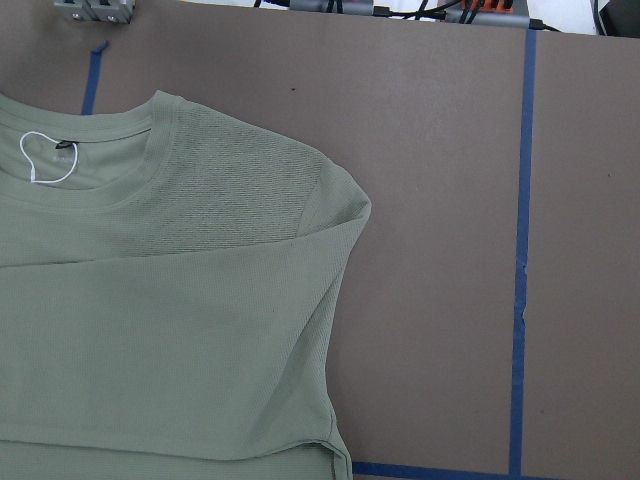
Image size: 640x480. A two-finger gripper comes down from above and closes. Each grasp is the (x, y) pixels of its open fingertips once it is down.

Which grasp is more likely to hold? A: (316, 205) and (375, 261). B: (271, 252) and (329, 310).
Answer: A

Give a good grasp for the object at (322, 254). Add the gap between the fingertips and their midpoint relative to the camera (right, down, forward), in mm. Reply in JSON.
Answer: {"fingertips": [[325, 214], [365, 254]], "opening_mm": 49, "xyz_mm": [21, -3, 398]}

